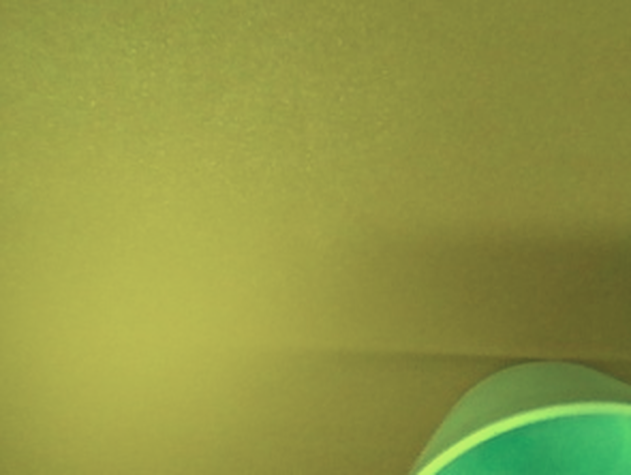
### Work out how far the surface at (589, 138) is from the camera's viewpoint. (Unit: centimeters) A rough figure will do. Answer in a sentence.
Relative to the camera, the surface at (589, 138) sits at a depth of 20 cm.

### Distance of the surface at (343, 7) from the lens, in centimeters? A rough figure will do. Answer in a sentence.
The surface at (343, 7) has a depth from the camera of 21 cm.

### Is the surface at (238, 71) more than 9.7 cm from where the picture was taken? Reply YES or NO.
YES

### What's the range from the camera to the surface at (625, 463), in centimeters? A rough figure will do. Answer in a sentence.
Along the camera's viewing axis, the surface at (625, 463) is 20 cm out.

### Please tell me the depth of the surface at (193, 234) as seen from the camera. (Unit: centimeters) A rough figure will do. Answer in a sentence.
Along the camera's viewing axis, the surface at (193, 234) is 22 cm out.

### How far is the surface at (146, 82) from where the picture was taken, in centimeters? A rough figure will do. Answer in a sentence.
The range from the camera to the surface at (146, 82) is 22 cm.

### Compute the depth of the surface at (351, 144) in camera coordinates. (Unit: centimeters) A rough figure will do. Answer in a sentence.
The depth of the surface at (351, 144) is 21 cm.

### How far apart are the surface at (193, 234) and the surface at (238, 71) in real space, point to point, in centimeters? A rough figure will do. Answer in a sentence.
The 3D distance between the surface at (193, 234) and the surface at (238, 71) comes to 4 cm.

